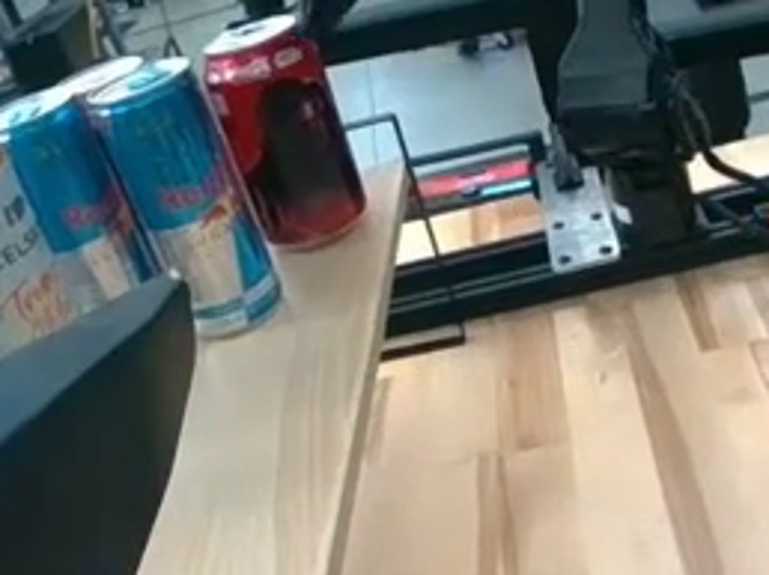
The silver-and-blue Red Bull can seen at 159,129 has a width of 4.8 centimetres.
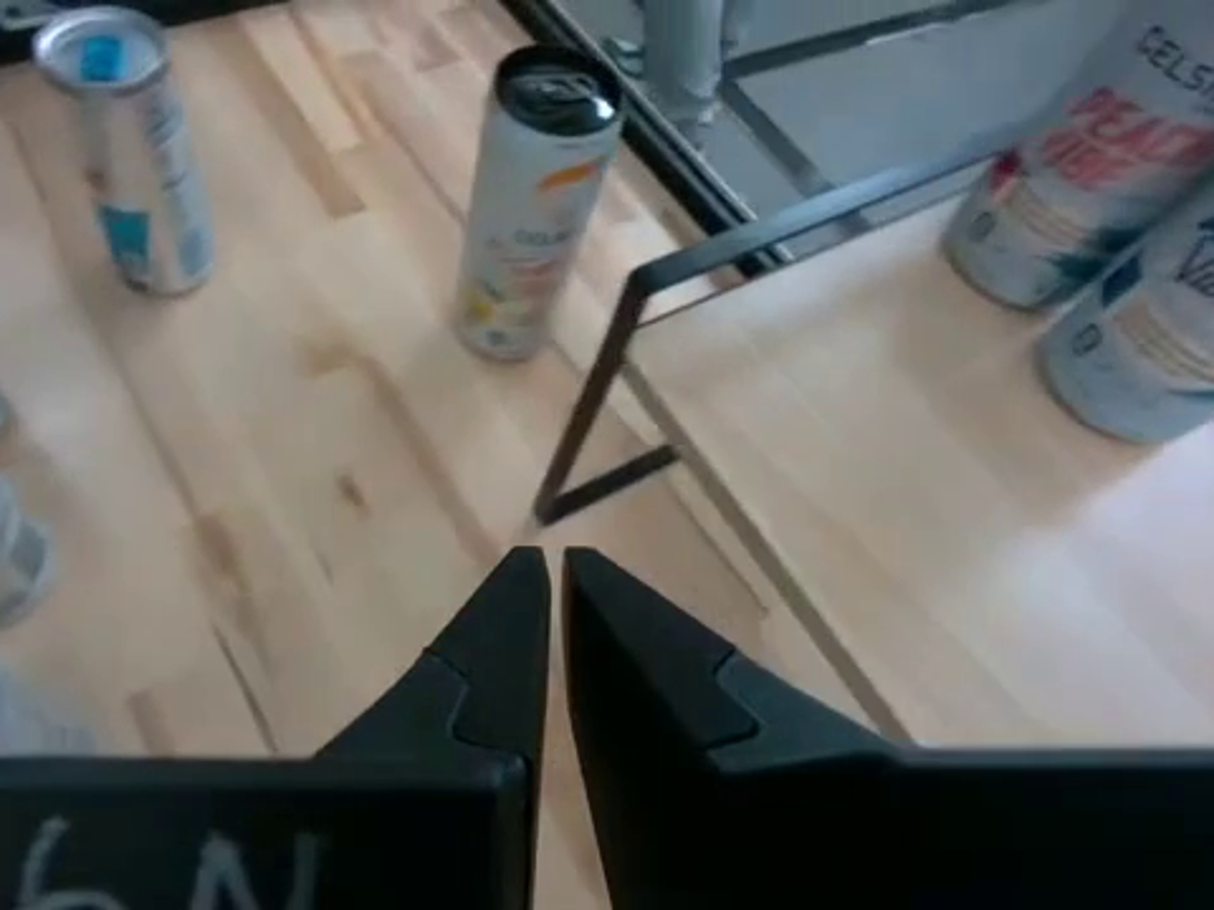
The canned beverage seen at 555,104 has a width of 5.1 centimetres.
